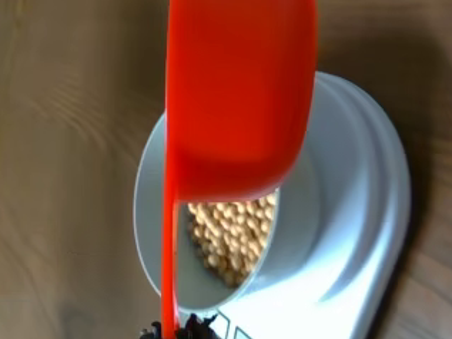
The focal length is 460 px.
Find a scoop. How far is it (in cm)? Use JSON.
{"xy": [241, 39], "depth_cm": 8.8}
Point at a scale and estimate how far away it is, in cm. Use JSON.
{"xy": [291, 328], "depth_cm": 26.2}
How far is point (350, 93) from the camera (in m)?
0.241
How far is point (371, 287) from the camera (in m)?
0.227
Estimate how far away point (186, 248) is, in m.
0.295
